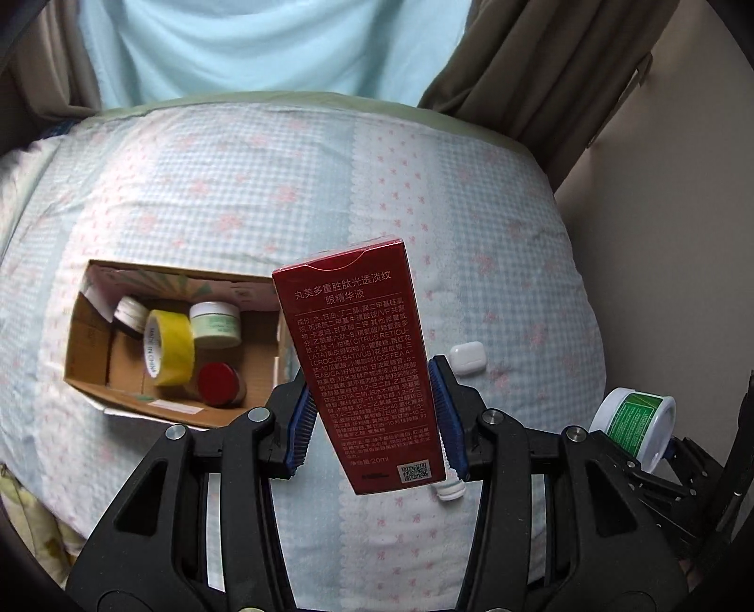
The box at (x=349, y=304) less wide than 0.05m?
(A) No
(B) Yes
B
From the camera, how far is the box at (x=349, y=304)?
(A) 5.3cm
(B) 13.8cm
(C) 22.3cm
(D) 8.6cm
D
